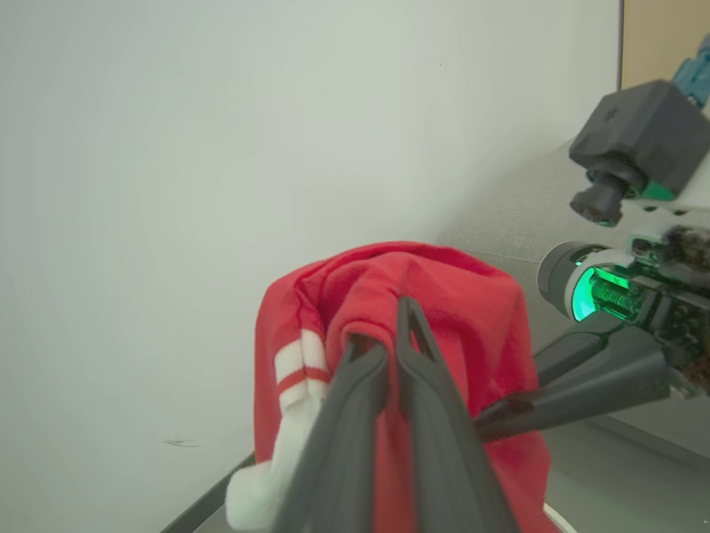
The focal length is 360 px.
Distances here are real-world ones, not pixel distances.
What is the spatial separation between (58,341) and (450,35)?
91.3 centimetres

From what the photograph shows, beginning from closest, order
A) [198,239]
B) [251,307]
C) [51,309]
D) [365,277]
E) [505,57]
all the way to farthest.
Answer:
[365,277], [51,309], [198,239], [251,307], [505,57]

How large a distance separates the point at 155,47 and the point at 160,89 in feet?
0.172

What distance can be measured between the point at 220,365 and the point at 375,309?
0.612m

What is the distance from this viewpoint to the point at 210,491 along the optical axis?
66.0 cm

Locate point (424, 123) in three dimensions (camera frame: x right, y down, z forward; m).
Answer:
(0.159, -0.325, 0.806)

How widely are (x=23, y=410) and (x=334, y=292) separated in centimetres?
58.4

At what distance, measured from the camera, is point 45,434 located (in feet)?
1.652

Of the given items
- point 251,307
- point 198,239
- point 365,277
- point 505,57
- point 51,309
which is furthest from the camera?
point 505,57

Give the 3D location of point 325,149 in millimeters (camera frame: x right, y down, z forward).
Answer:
(-53, -215, 672)

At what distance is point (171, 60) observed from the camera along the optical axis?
507 mm

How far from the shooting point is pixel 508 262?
0.515 m

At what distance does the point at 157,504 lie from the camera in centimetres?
60.9

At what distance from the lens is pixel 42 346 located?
1.597 ft

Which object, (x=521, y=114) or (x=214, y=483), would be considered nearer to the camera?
(x=214, y=483)

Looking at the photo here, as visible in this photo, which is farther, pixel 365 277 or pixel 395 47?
pixel 395 47

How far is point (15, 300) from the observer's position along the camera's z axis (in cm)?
46.2

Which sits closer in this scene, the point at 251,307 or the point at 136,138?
the point at 136,138

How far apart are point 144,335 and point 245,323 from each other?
5.81 inches

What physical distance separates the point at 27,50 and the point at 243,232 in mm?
332

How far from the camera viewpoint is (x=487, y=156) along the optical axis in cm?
98.7

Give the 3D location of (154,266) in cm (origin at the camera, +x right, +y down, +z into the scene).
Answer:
(-28.3, 0.0, 54.8)

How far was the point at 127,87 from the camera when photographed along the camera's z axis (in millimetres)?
485
